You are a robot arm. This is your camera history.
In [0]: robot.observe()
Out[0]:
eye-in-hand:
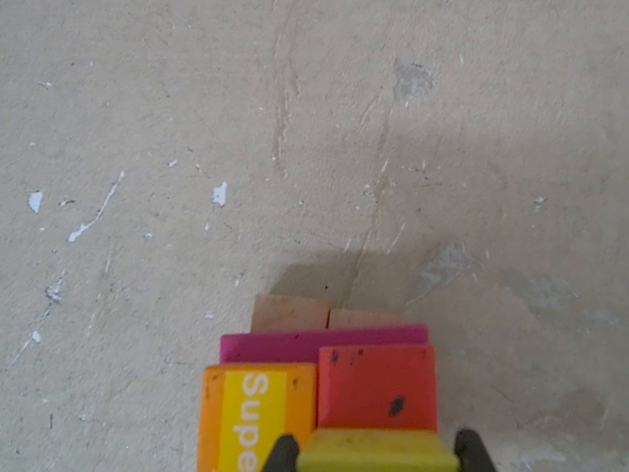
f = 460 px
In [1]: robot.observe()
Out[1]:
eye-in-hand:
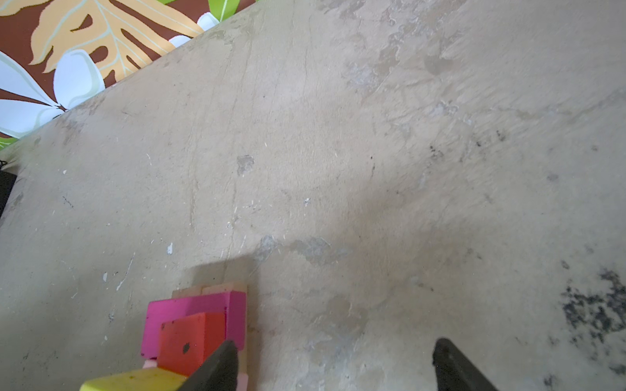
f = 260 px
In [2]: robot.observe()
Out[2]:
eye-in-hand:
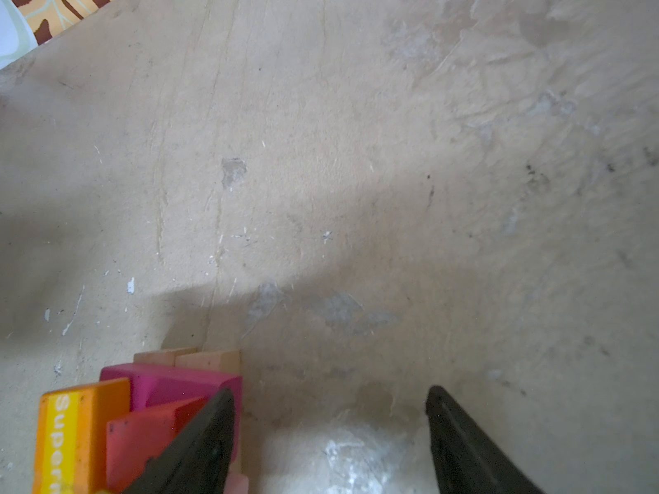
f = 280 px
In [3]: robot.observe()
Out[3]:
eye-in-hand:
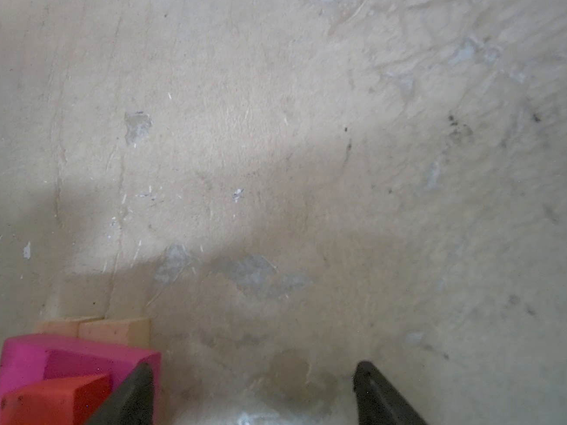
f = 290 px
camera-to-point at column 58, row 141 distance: 151 mm
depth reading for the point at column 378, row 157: 118 mm
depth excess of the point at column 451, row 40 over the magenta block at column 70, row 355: 27 mm
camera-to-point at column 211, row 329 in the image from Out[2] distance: 139 mm
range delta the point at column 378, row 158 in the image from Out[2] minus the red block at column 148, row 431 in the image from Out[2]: 42 mm
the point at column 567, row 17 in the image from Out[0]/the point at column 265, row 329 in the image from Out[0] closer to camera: the point at column 265, row 329 in the image from Out[0]
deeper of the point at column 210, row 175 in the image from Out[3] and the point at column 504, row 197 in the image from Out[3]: the point at column 210, row 175 in the image from Out[3]
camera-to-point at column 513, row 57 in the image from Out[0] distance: 173 mm
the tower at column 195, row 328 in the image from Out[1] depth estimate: 129 mm
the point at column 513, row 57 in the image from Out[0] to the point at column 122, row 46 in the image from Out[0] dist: 162 mm
